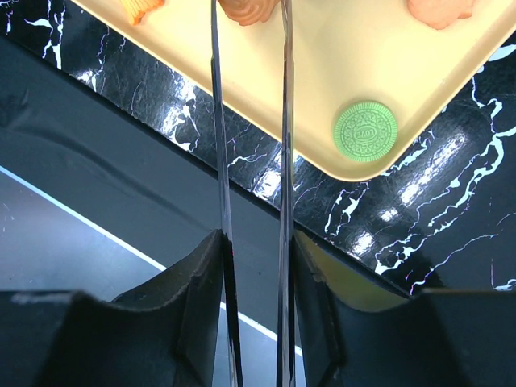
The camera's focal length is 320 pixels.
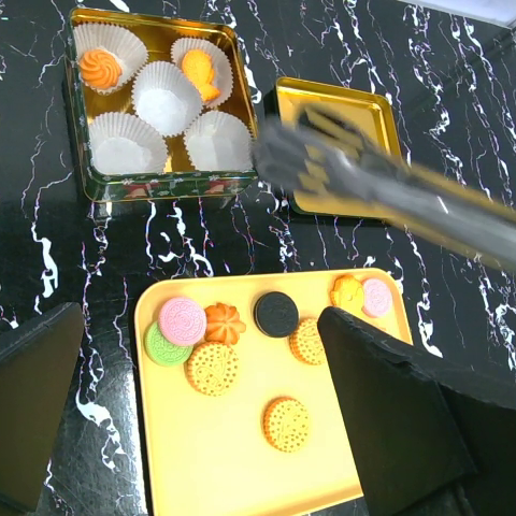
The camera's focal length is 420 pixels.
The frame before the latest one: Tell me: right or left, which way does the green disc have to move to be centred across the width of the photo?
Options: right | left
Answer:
left
